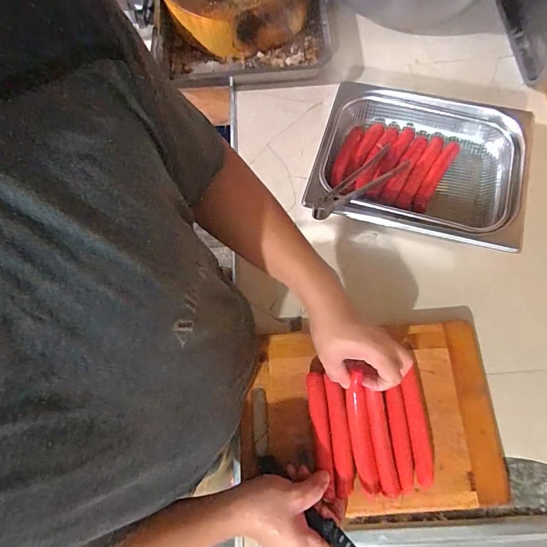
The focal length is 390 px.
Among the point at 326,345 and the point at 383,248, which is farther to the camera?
the point at 383,248

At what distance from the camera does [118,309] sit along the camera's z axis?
0.745 feet

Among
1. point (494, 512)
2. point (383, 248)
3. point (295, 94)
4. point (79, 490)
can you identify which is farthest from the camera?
point (295, 94)

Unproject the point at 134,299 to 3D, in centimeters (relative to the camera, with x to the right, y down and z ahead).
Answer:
(-8.1, 1.5, 23.3)

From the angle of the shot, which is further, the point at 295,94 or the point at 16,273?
the point at 295,94

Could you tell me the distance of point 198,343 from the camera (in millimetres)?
316

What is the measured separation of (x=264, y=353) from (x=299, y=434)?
117 millimetres

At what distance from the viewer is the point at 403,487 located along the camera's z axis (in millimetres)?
453

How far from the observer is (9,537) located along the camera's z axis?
0.21 meters

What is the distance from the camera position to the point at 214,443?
1.387 ft

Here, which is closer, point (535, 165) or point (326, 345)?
point (326, 345)

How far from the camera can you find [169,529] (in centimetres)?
39.8

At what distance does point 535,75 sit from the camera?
0.71 meters

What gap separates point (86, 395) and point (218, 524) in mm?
268

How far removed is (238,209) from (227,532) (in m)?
0.34

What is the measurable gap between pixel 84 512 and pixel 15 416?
10.3cm

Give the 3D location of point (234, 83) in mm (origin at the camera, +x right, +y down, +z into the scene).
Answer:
(-72, -369, 765)

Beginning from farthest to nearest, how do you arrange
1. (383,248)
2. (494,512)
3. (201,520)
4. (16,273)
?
(383,248)
(494,512)
(201,520)
(16,273)

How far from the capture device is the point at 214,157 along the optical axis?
0.40 m

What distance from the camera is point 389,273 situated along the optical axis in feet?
2.00

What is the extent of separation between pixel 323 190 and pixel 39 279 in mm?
471

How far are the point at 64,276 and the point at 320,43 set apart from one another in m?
0.78

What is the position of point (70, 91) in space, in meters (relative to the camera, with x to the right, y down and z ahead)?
(-0.100, -0.090, 0.201)
